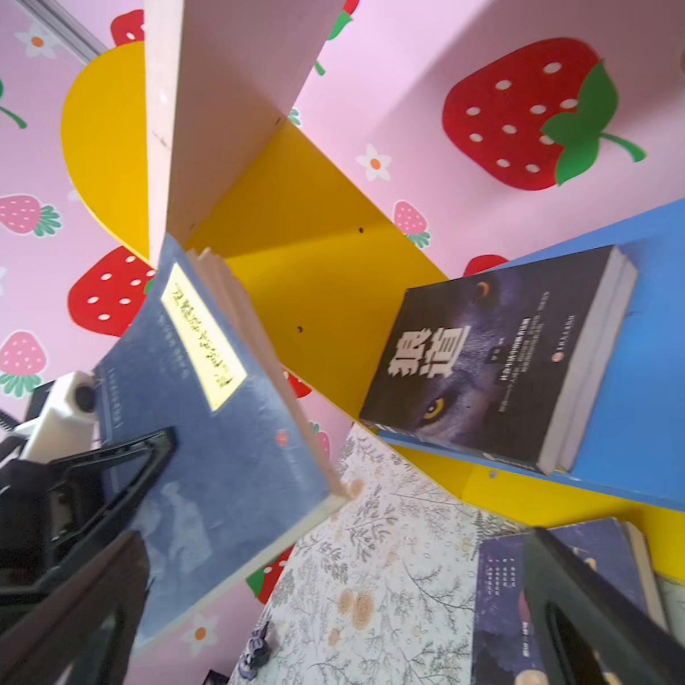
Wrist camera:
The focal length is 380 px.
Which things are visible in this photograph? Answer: The photograph shows several books, a blue and yellow shelf, a robotic gripper, strawberry-patterned wallpaper and a surface with a plant pattern.
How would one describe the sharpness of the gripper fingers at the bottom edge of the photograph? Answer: Blurred and out of focus.
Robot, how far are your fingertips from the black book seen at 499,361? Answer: roughly 210 millimetres
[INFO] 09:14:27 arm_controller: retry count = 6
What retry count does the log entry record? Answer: The log entry records a retry count of 6.
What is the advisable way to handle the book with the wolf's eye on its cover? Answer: Grip it firmly across its thickness, keeping it closed.
